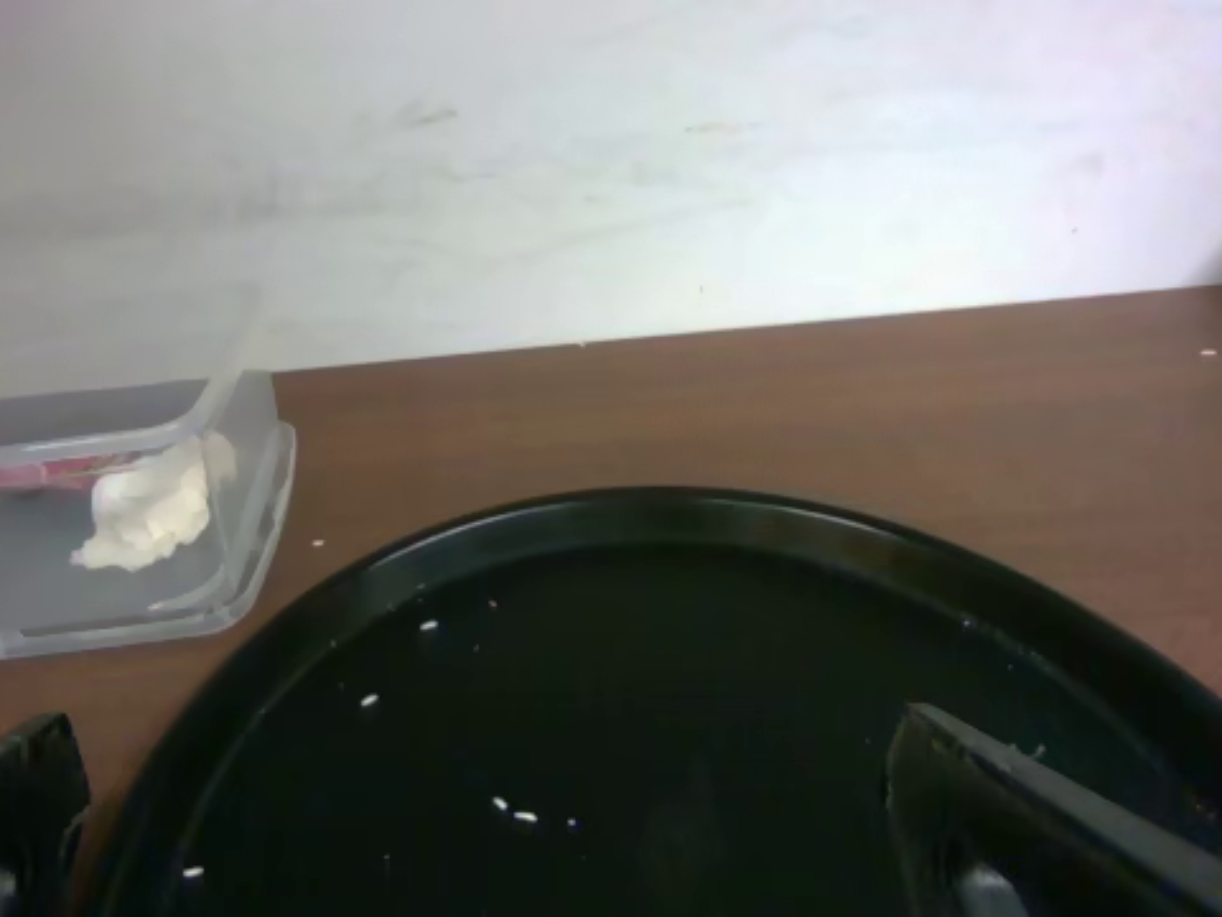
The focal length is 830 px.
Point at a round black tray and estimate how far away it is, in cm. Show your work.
Location: (558, 717)
Edges: (194, 701), (1220, 701)
Apparent size = 1220 − 194 = 1026 px
True size ≈ 35.6 cm
Depth = focal length × true size ÷ apparent size = 830 × 35.6 ÷ 1026 = 28.8 cm
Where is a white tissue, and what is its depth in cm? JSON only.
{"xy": [151, 508], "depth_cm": 41.7}
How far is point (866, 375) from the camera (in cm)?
53.1
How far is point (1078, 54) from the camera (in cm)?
52.3
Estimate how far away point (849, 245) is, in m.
0.59
